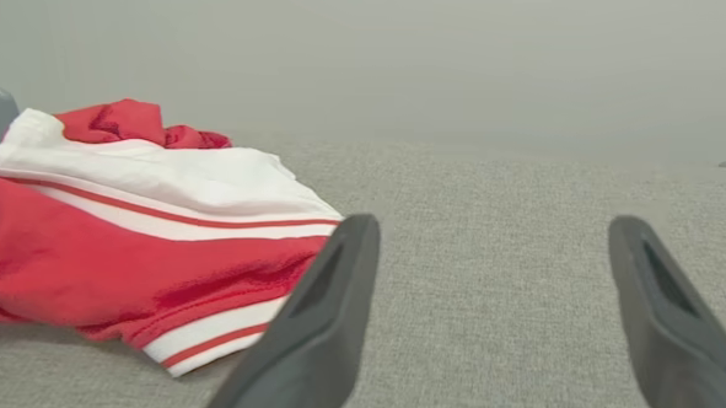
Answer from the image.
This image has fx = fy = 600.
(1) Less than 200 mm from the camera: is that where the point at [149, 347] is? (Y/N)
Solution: N
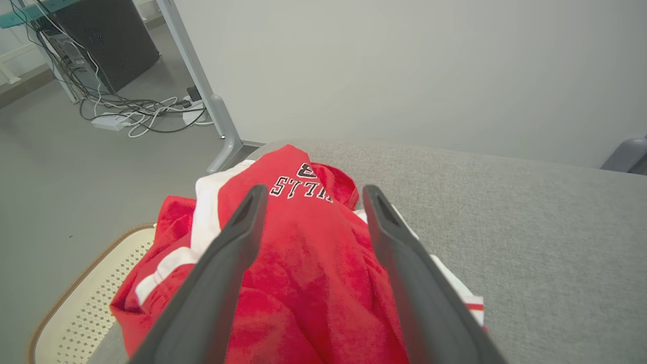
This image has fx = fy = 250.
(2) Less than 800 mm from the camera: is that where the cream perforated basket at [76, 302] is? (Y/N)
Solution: Y
